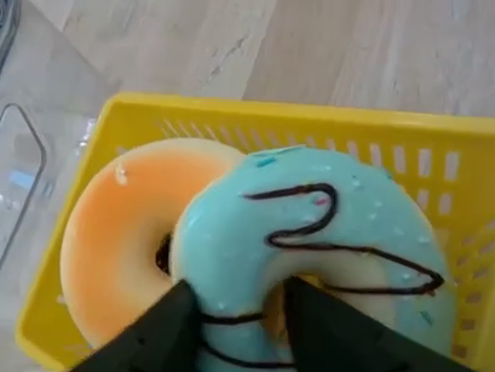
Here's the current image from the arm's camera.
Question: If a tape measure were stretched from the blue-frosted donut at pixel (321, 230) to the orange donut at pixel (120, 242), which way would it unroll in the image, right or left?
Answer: left

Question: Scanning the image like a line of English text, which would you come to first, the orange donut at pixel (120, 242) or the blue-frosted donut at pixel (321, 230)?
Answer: the orange donut

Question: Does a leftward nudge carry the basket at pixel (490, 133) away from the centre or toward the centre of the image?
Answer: toward the centre

